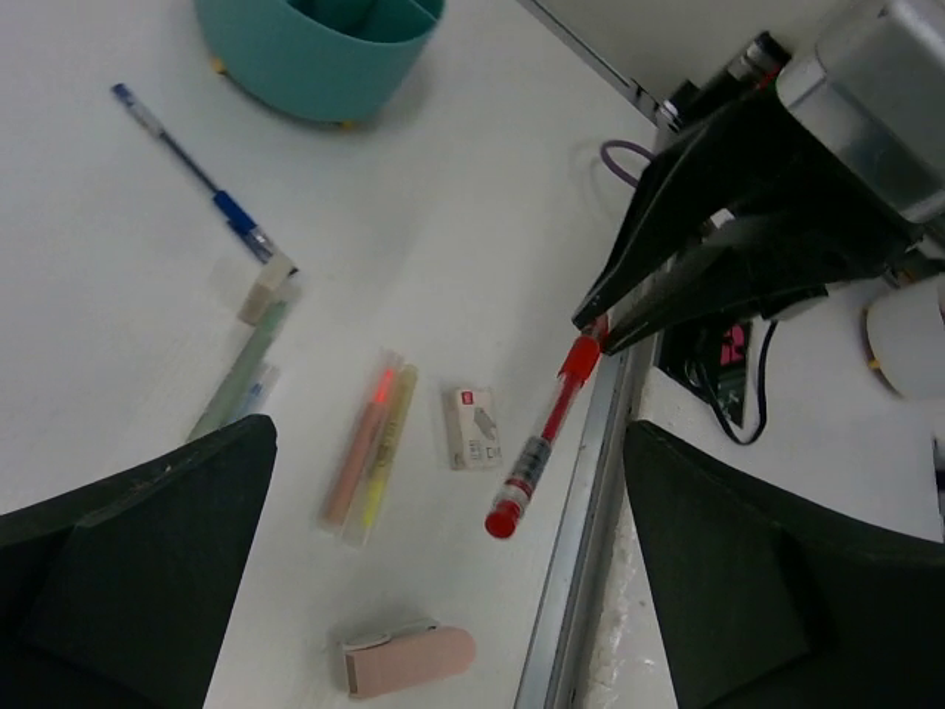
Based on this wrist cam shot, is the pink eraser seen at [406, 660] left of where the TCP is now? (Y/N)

Y

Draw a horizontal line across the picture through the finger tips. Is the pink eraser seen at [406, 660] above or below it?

The pink eraser seen at [406, 660] appears below the finger tips in the picture.

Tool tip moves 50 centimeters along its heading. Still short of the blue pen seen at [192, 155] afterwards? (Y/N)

N

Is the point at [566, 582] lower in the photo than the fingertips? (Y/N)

Y.

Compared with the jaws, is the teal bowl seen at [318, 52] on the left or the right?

My answer: left.

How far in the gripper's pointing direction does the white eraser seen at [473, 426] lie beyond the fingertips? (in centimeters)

Approximately 13 centimeters.

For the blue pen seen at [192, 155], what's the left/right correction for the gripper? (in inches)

7 inches left.

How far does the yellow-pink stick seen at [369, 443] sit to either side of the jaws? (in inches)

Roughly 2 inches left.

